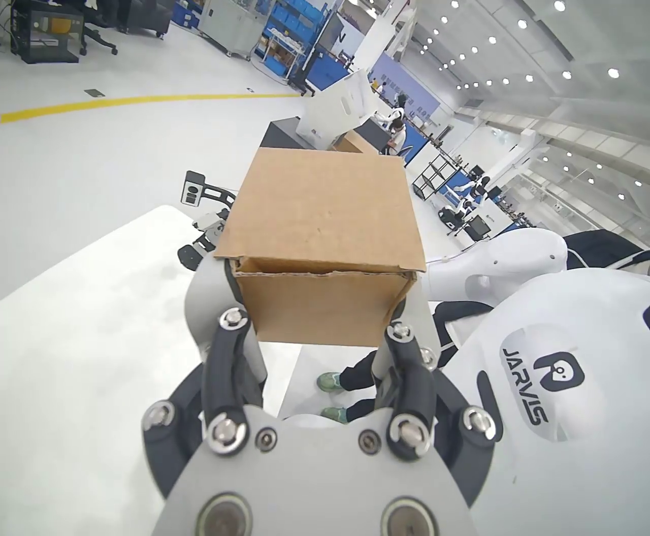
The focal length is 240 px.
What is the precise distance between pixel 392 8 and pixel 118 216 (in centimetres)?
917.9

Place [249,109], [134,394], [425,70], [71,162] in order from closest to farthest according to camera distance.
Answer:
[134,394]
[71,162]
[249,109]
[425,70]

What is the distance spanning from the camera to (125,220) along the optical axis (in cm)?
138.8

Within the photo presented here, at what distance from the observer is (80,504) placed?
316 mm

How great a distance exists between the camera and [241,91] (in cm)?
387.2

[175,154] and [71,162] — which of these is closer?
[71,162]

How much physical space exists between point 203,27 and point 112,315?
6747 millimetres

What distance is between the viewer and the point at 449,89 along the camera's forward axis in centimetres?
751.2

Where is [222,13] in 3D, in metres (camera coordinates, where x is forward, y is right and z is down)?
(4.421, -1.875, -5.115)

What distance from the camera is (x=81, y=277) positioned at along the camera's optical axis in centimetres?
51.0

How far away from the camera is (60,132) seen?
4.757 ft

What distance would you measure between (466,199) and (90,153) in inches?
281.48

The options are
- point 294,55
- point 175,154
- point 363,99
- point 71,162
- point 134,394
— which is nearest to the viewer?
point 134,394

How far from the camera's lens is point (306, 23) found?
18.715 ft

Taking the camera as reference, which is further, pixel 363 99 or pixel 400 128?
pixel 400 128

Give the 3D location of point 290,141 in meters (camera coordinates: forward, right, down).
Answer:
(1.122, -0.125, -0.606)

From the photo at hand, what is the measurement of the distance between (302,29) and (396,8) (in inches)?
114.54

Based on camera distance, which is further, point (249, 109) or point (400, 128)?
point (400, 128)

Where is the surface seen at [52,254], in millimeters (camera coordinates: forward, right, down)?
(1063, -1251, -80)

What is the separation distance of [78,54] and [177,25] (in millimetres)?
3579

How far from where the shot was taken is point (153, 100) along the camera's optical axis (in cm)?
227.6

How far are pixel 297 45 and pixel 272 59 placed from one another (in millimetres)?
698

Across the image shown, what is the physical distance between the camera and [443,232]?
5723 millimetres
